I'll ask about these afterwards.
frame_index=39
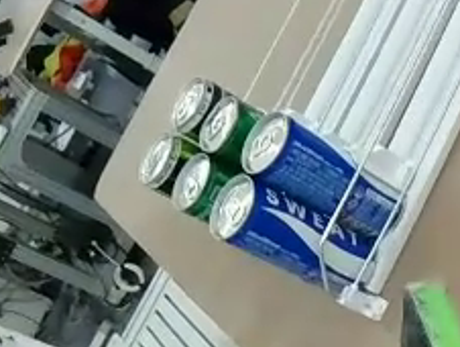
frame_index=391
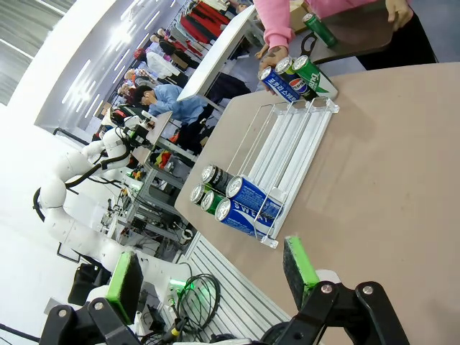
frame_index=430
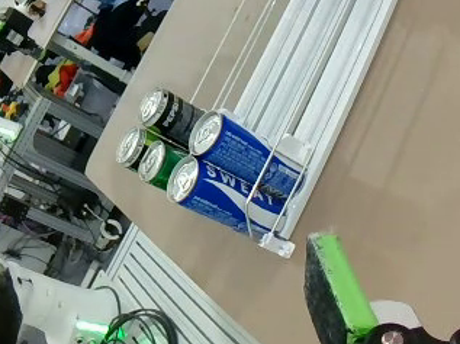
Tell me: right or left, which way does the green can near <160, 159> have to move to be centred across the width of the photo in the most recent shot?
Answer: right
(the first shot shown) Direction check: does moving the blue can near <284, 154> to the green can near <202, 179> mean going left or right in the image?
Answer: left
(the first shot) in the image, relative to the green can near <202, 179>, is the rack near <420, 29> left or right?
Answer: right
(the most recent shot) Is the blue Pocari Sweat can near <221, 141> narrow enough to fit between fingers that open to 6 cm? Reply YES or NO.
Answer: YES
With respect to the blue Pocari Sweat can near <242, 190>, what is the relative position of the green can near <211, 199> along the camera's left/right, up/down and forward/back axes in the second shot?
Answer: 6.7 cm to the left, then 2.4 cm down, then 7.3 cm forward
